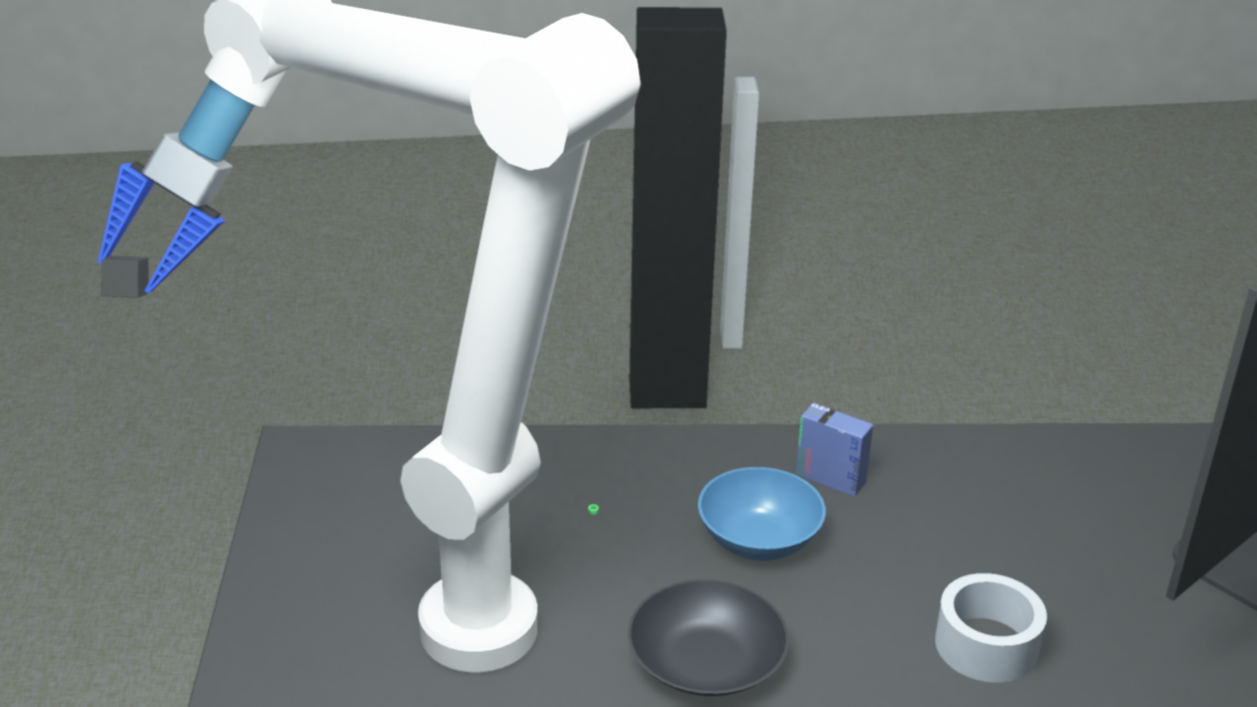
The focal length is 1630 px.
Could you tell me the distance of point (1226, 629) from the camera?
159.0cm

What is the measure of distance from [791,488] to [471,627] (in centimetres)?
38.8

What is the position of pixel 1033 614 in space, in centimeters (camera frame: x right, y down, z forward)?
(38.4, 24.7, 154.0)

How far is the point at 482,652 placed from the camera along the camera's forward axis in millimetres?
1509

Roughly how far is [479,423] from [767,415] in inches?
73.06

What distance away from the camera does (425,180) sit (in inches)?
156.12

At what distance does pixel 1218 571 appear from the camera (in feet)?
5.403

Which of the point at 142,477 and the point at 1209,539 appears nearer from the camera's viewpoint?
the point at 1209,539

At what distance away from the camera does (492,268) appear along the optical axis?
1.270 m

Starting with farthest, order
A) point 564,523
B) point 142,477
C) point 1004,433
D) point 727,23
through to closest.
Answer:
point 727,23 > point 142,477 > point 1004,433 > point 564,523

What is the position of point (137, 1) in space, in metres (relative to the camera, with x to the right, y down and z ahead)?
(-1.164, -0.835, 3.857)

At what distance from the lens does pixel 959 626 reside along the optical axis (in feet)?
4.984

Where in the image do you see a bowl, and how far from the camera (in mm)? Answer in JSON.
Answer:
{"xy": [708, 637], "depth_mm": 1564}

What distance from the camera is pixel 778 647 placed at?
1.528m

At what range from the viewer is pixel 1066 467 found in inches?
70.84

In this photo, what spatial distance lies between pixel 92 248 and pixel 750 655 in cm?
255.9

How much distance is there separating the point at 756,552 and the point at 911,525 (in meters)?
0.196

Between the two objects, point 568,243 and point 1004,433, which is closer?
point 1004,433
